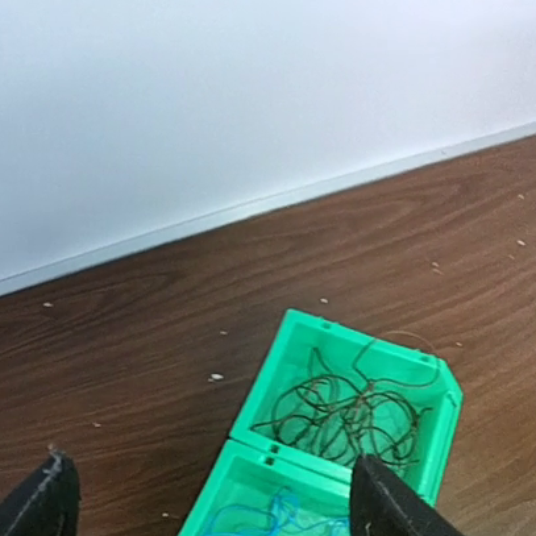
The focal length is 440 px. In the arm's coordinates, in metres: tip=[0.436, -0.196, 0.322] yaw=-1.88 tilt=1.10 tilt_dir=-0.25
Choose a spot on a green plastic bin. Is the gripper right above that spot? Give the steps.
Green plastic bin: at (304, 332)
Going straight down, the gripper lands at: (250, 530)
Gap right in the image ~ 0.052 m
Gap up in the image ~ 0.157 m
Image right, in the arm's axes = (cos(yaw), sin(yaw)) = (cos(-1.88), sin(-1.88)) = (-0.304, -0.953)
Image up, in the arm's axes = (-sin(yaw), cos(yaw)) = (0.953, -0.304)
Move = gap right * image right + gap up * image up = 0.052 * (-0.304, -0.953) + 0.157 * (0.953, -0.304) = (0.134, -0.097) m
New position = tip + move = (0.436, -0.196) + (0.134, -0.097) = (0.570, -0.293) m
Length of the move = sqrt(0.134**2 + (-0.097)**2) = 0.165 m
Lined up (within 0.02 m)? 0.165 >= 0.02, so no
